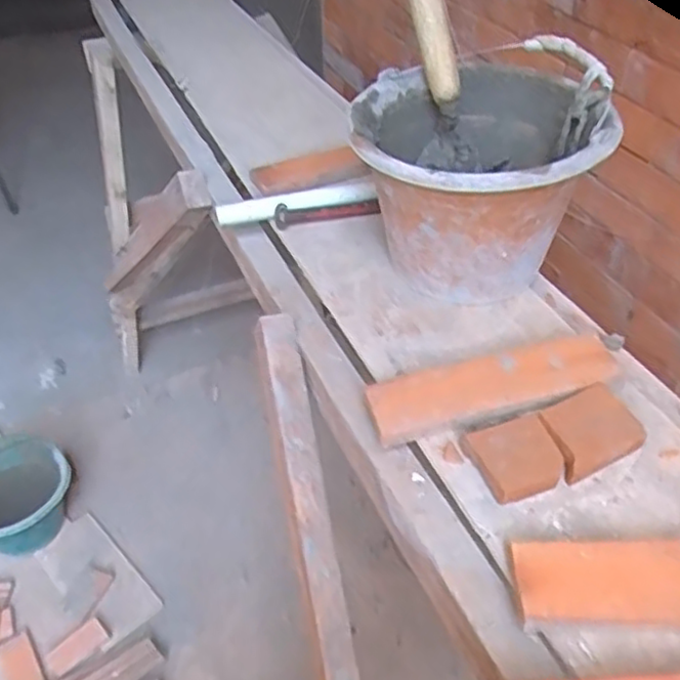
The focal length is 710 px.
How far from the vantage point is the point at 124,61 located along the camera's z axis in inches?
53.80

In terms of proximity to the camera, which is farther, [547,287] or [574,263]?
[574,263]

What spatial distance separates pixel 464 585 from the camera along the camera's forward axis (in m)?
0.509

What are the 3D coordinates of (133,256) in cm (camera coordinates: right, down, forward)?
(-40.0, -16.2, 137.2)

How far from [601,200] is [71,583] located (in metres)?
1.341

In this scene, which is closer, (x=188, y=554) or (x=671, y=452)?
(x=671, y=452)

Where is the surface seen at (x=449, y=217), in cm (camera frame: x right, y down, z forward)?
(9.8, -11.0, 63.6)

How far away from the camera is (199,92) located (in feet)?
3.720

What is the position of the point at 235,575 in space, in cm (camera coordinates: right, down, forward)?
(-22.6, 50.6, 152.4)

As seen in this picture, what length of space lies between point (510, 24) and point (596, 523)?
0.866 meters

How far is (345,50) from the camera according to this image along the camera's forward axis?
1.763 metres

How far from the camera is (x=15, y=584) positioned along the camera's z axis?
5.144ft

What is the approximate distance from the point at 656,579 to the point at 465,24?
40.49 inches

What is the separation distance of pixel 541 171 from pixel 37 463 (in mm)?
1294

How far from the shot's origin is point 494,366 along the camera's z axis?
0.624 metres

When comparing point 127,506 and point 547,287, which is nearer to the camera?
point 547,287

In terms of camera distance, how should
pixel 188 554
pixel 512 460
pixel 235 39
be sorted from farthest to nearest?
pixel 188 554 → pixel 235 39 → pixel 512 460

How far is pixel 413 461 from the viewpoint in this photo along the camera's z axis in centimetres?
60.0

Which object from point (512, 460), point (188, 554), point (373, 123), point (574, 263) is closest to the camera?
point (512, 460)

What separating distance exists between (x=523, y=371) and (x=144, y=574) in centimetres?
125.8

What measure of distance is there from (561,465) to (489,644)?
0.489 feet

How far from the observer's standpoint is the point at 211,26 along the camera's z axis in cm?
122.4

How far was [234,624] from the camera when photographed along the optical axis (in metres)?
1.443
